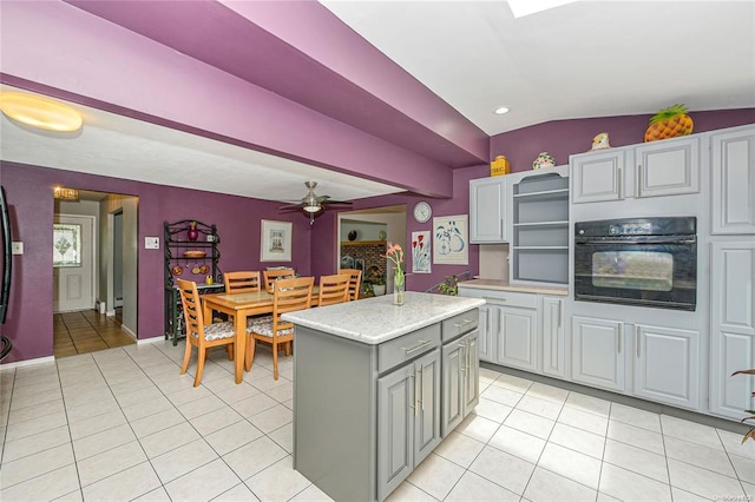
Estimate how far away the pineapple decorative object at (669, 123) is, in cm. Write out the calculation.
Opposite edges: (644, 133), (694, 123)
Real span ≈ 39.3 cm
Apparent span = √((694 − 644)² + (133 − 123)²) = 51 px
Focal length ≈ 310 px
Distance from the camera = focal length × real span / apparent span = 310 × 39.3 / 51 = 238.9 cm
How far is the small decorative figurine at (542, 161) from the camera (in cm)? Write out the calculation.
Opposite edges: (532, 163), (556, 163)
Real span ≈ 24.3 cm
Apparent span = 556 − 532 = 24 px
Distance from the camera = focal length × real span / apparent span = 310 × 24.3 / 24 = 313.9 cm
